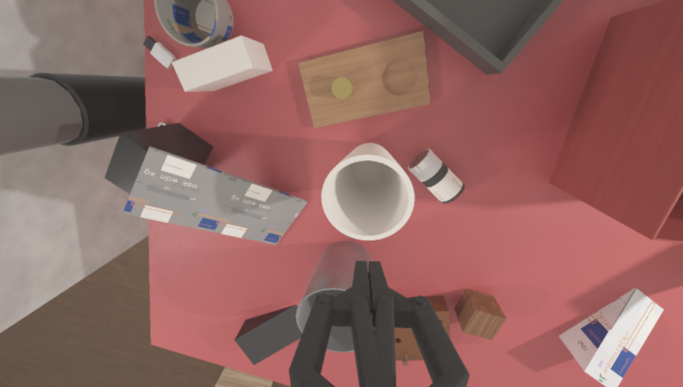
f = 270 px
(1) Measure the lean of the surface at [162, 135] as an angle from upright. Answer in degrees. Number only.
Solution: 0
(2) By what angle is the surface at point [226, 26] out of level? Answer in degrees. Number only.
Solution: 83
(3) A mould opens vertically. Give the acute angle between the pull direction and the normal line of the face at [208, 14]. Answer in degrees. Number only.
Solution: 0
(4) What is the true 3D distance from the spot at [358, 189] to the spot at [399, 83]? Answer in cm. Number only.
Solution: 13
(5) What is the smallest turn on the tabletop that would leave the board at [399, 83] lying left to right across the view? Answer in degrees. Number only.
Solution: 12
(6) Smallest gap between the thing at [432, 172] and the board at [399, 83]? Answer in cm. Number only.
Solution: 5
